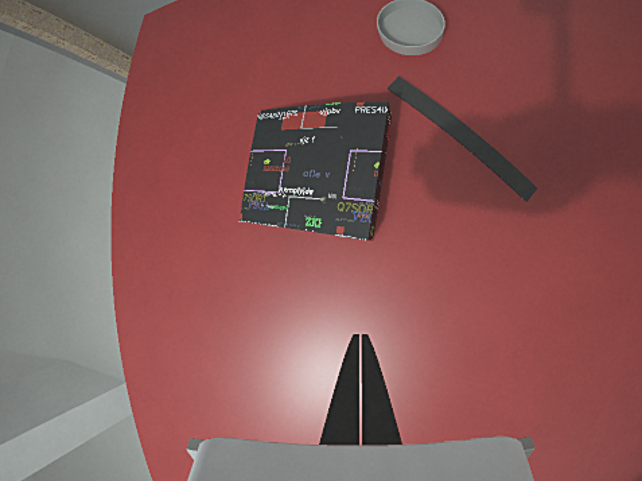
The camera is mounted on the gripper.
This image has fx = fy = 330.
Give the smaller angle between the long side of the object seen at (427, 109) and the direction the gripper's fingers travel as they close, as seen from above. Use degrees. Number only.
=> 41
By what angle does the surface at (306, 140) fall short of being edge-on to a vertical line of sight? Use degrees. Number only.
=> 75
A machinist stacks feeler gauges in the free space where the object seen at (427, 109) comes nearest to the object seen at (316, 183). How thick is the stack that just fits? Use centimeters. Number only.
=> 2.2
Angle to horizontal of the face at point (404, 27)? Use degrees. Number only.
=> 0
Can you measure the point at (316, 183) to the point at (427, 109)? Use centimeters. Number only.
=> 13.1
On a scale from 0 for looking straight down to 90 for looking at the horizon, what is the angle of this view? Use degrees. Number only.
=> 16
